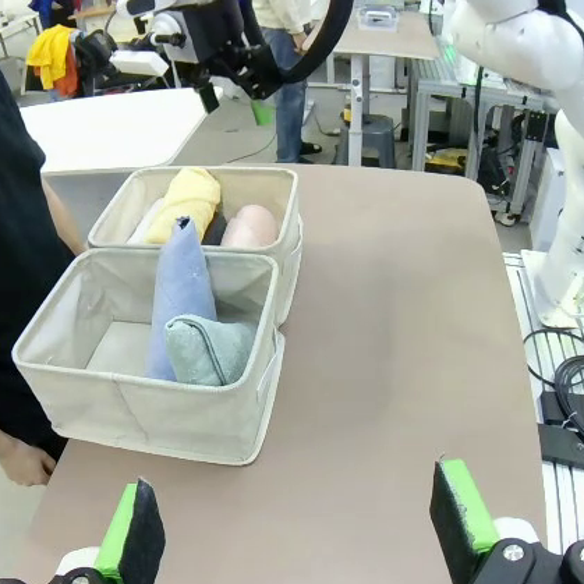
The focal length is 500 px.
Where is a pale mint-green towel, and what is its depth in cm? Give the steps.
Location: (208, 351)
Edges: (202, 384), (212, 320)
Size in the image = √((212 − 202)² + (384 − 320)²) = 65 px
True size ≈ 6.4 cm
Distance = focal length × true size ÷ size in the image = 500 × 6.4 ÷ 65 = 49.2 cm
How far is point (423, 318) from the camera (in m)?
0.713
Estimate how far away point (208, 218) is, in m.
0.767
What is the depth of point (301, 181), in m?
1.011
